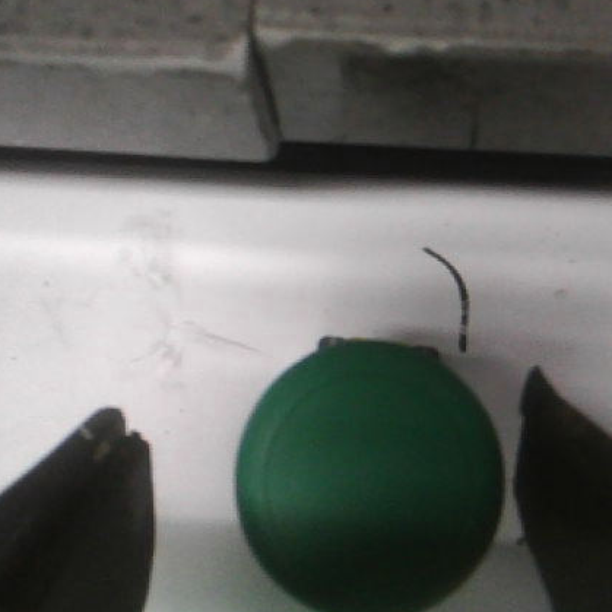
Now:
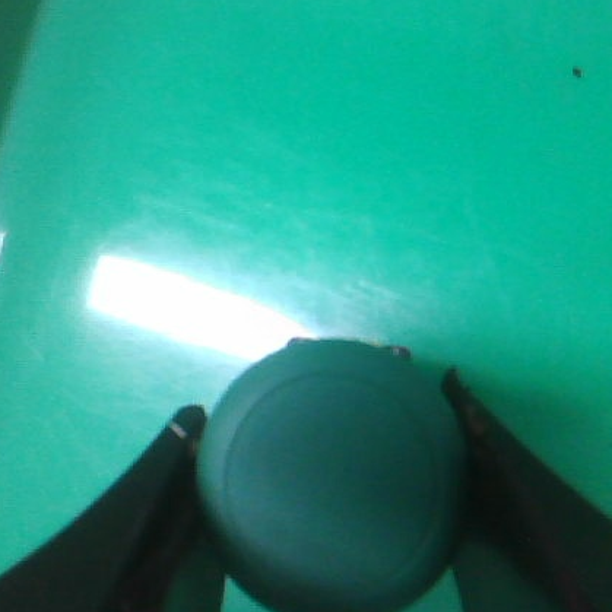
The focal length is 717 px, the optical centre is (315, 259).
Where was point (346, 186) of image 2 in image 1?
out of view
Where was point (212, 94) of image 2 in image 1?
out of view
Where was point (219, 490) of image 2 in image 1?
moved
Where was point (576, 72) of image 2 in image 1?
out of view
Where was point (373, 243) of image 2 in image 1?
out of view
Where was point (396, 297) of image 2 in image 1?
out of view
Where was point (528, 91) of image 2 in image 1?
out of view
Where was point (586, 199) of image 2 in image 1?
out of view
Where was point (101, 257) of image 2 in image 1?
out of view
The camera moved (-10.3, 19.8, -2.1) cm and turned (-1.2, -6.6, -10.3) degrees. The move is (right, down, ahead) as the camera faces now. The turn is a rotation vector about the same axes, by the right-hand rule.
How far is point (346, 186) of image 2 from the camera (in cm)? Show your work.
Match in image 1: out of view, so can't triangulate
Depth ≈ 18.8 cm
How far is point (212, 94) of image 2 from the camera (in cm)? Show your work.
Match in image 1: out of view, so can't triangulate
Depth ≈ 19.7 cm
